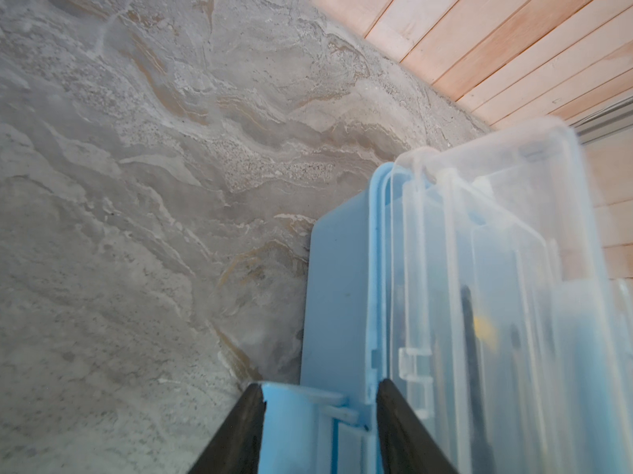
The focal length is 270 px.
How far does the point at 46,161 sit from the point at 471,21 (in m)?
0.415

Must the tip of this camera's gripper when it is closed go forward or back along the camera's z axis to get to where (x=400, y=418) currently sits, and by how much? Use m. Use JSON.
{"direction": "back", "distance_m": 0.021}

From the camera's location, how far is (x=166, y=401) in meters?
0.126

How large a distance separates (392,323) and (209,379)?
0.098 meters

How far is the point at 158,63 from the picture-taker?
0.521ft

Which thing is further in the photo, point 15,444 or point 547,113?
point 547,113

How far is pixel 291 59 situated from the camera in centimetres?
21.9

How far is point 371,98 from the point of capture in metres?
0.270

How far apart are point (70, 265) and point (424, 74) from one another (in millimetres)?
432

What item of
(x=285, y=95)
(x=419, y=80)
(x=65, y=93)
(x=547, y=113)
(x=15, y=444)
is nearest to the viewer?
(x=15, y=444)

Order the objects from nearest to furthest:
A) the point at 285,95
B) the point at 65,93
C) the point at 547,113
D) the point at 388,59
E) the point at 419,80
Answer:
the point at 65,93
the point at 285,95
the point at 388,59
the point at 419,80
the point at 547,113

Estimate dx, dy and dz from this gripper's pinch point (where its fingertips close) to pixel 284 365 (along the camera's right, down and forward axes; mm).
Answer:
(-20, 20, 68)

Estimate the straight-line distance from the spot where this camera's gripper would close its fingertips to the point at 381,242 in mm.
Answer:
66

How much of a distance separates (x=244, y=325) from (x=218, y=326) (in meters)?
0.014

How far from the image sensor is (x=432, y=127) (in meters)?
0.329

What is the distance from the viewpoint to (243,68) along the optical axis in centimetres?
19.1

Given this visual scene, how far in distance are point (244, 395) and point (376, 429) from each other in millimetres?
51

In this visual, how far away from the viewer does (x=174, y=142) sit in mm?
154

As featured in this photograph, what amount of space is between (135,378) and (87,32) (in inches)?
6.48

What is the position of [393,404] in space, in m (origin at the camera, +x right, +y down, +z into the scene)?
(0.023, 0.047, 0.077)

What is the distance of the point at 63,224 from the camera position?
0.120 metres

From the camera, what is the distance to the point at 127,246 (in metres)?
0.131

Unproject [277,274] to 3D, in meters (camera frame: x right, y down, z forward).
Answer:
(-0.025, 0.023, 0.171)

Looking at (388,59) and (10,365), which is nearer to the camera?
(10,365)

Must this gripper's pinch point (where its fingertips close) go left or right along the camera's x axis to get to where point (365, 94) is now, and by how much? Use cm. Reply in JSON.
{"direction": "right", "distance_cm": 4.8}

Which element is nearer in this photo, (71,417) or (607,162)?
(71,417)

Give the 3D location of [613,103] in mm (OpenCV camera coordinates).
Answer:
(525, -220, 469)
